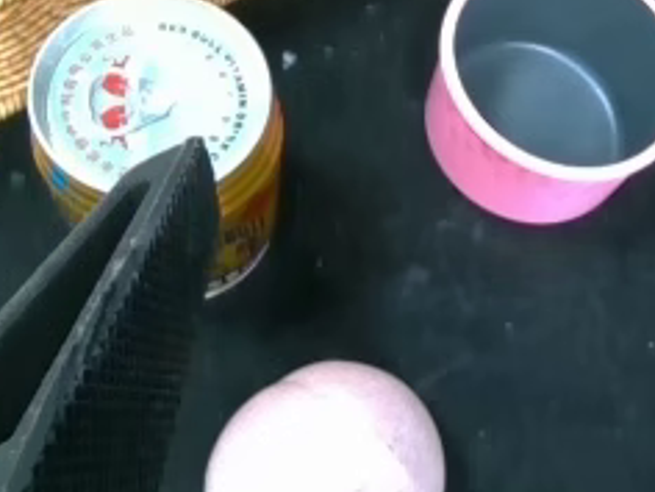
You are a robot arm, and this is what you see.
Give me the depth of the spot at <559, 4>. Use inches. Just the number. 13
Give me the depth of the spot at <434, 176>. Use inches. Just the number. 13
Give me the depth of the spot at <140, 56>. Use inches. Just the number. 10
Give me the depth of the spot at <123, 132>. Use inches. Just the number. 9
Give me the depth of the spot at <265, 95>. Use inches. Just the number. 9
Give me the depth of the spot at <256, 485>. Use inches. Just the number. 10
